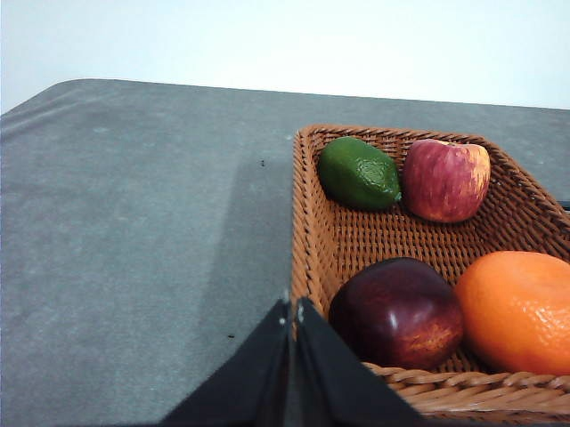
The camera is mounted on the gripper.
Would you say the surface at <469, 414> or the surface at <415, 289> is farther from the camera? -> the surface at <415, 289>
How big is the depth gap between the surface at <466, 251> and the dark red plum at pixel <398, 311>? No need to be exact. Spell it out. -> five inches
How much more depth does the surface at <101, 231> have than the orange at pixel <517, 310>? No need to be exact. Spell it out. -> five inches
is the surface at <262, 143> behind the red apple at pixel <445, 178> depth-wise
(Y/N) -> Y
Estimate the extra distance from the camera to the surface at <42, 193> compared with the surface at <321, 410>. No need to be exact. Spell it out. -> twelve inches
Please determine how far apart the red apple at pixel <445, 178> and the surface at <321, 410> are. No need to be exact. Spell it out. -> eleven inches
